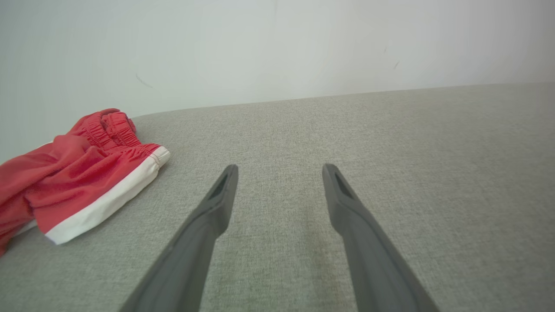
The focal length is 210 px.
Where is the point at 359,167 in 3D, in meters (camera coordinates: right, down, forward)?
(0.072, 0.002, 0.186)

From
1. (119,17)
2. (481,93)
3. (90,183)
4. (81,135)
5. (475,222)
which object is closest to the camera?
(475,222)

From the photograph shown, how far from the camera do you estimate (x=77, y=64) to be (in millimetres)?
446

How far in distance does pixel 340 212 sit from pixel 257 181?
0.366 ft

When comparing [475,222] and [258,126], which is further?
[258,126]

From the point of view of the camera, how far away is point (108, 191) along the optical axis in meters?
0.166

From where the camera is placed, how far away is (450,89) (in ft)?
1.048

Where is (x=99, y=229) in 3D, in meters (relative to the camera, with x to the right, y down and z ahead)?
(-0.145, 0.052, 0.165)

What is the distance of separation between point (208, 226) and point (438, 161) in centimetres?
20.0

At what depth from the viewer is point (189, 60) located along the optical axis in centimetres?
45.5

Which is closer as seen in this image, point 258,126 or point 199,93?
point 258,126

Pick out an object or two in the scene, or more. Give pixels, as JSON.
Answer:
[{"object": "white band", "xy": [110, 203]}]

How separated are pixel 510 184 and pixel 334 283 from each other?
0.164 meters

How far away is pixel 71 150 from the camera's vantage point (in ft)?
0.576

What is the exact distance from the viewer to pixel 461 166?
17.5cm

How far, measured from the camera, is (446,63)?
476 mm

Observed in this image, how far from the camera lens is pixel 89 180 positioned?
16.7 centimetres

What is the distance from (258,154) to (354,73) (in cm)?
38.8
